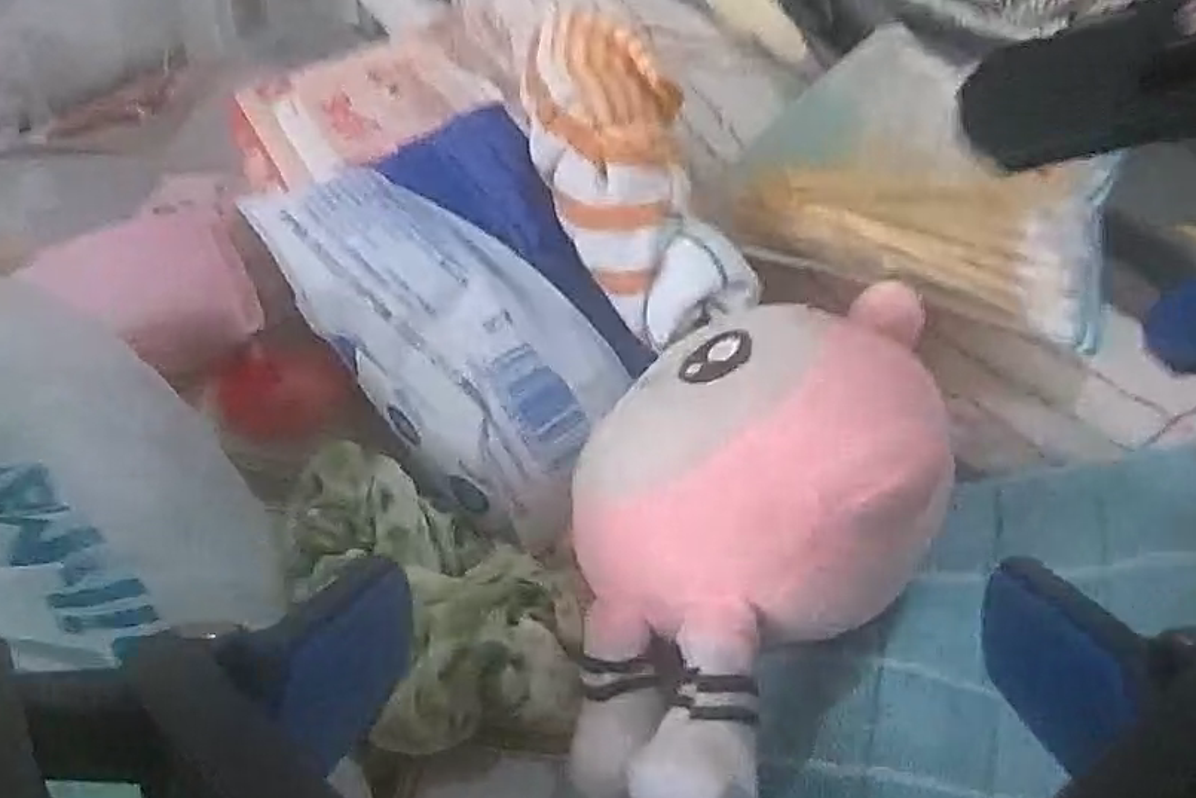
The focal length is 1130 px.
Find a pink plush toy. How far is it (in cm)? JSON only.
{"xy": [762, 485], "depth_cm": 20.6}
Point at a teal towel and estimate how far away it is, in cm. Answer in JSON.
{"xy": [895, 760], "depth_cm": 21.6}
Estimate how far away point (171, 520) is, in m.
0.23
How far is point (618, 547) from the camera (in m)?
0.22
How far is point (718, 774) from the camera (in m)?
0.19
